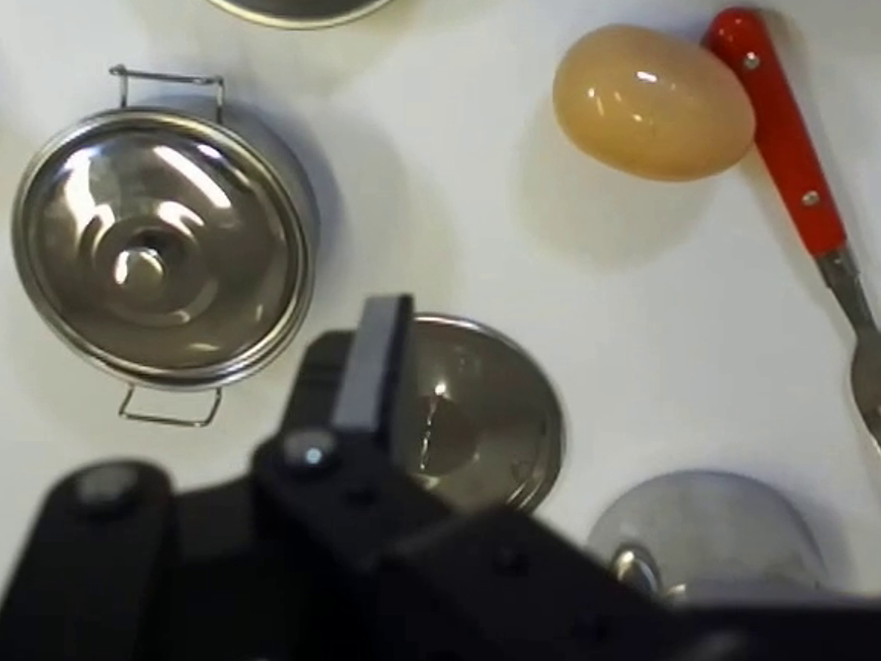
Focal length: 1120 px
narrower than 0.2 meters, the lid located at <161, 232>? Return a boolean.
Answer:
True
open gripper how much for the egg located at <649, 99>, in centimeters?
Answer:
4.1
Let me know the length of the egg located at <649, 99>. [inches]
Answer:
2.4
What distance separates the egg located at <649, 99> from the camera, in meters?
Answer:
0.321
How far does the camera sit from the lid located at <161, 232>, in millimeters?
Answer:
348
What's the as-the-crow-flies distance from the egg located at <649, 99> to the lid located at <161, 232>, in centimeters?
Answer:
15.6
